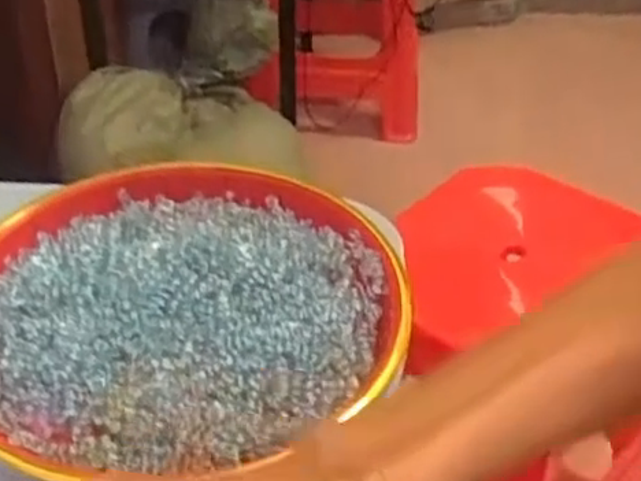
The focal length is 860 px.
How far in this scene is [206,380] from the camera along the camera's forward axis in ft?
1.27

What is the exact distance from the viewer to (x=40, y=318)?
1.301ft

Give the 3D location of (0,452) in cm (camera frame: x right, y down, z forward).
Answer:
(-12.7, 8.4, 33.9)

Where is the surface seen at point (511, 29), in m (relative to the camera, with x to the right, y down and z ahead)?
(0.579, -0.640, 2.638)

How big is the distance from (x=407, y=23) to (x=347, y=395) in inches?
69.73

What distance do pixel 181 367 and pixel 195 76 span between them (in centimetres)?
141.6

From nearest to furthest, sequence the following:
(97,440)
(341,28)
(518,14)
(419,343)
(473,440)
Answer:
(473,440) → (97,440) → (419,343) → (341,28) → (518,14)

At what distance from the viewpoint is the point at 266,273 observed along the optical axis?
0.42 meters

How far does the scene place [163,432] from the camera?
1.188ft

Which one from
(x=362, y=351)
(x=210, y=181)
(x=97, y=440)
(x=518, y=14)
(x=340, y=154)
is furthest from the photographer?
(x=518, y=14)

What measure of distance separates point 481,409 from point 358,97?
1.85 metres

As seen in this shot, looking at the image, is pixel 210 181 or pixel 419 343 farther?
pixel 419 343

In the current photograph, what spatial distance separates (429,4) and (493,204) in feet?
5.21

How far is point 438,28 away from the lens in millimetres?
2487

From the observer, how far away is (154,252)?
0.42 meters

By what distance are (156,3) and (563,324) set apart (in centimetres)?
186.1

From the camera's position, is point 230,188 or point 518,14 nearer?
point 230,188

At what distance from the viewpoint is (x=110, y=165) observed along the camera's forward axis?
1589mm

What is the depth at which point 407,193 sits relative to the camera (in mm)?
2063

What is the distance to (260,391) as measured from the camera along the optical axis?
14.99 inches

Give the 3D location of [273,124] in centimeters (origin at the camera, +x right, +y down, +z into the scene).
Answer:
(-9.1, -22.4, 166.1)

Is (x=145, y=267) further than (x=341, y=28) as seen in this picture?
No

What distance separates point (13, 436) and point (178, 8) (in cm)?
178.2
